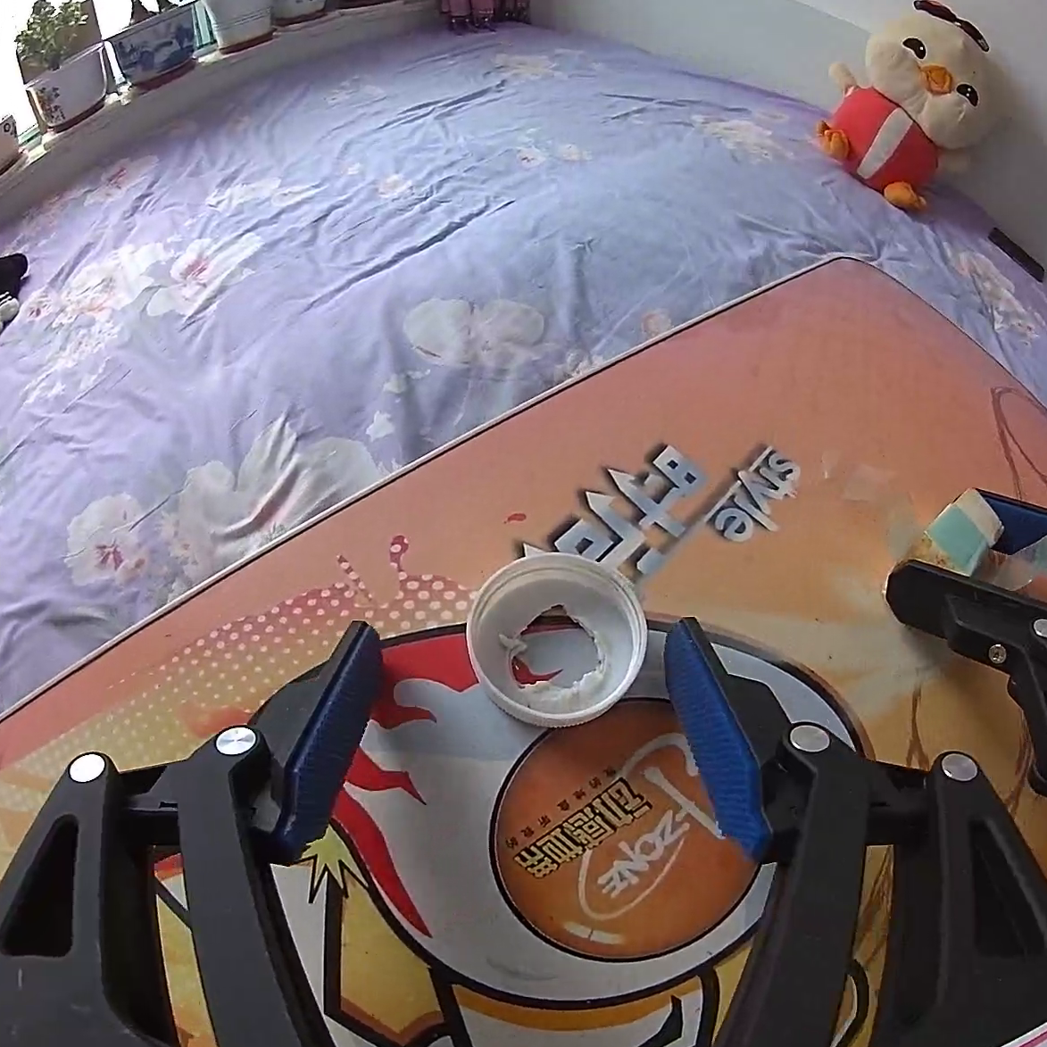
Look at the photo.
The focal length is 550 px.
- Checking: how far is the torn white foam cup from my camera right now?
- Somewhere near 12.6 cm.
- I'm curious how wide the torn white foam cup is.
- Approximately 4.0 cm.
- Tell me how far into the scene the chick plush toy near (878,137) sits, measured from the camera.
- The chick plush toy near (878,137) sits about 72.7 cm away.
